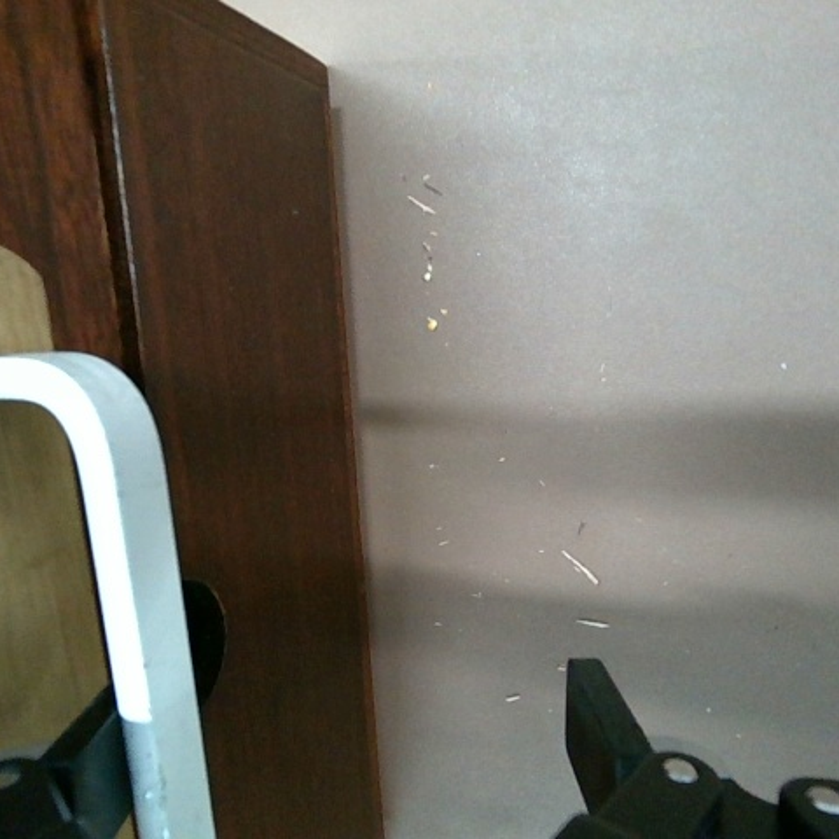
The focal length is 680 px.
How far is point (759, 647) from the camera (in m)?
0.23
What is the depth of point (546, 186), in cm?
22.6
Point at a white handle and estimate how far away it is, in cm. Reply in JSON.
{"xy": [84, 392], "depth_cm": 11.1}
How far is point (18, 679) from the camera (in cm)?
12.6
